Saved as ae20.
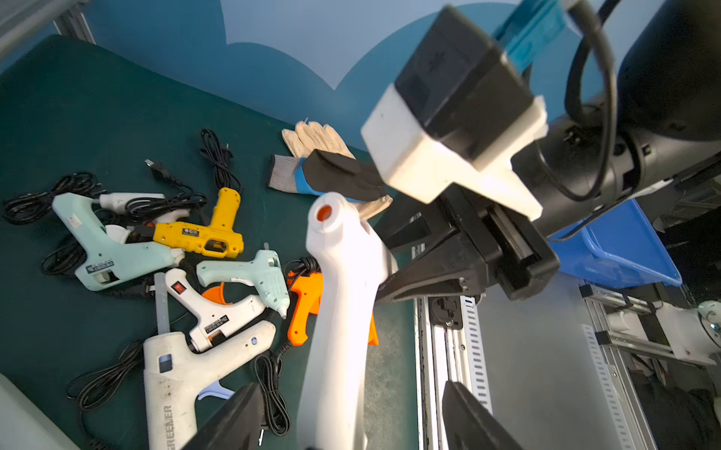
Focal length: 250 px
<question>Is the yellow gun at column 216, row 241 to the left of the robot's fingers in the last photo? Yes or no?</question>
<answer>Yes</answer>
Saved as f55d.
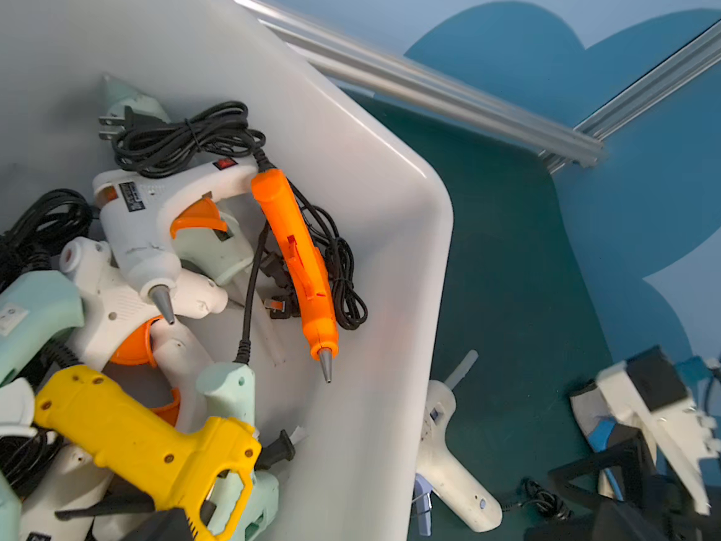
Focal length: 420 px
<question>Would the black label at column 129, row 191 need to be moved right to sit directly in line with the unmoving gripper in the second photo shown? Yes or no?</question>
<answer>Yes</answer>
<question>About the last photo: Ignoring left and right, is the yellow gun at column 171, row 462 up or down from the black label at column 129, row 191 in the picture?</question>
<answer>down</answer>
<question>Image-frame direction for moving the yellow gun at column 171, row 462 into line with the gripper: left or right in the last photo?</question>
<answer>right</answer>
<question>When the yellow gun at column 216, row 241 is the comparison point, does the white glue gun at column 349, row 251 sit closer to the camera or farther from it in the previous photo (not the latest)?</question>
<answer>closer</answer>
